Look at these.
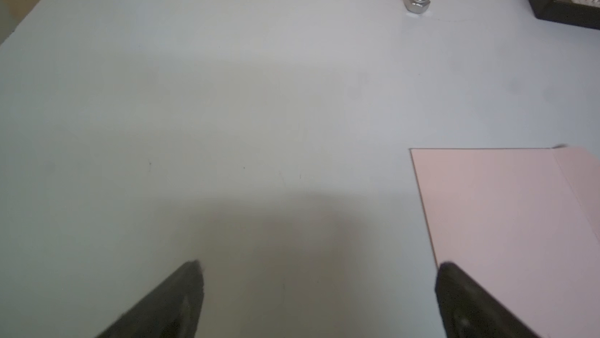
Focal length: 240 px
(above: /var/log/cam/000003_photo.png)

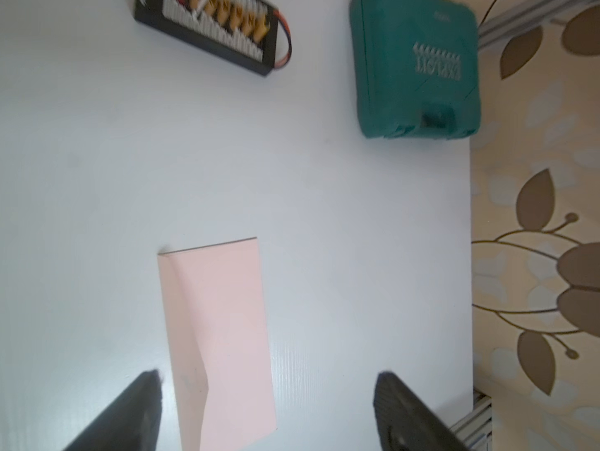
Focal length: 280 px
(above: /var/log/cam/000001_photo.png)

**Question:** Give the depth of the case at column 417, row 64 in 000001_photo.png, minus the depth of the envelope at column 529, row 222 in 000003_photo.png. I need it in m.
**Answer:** 0.223 metres

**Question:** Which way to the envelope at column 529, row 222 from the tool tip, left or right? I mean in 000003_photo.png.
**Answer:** Right

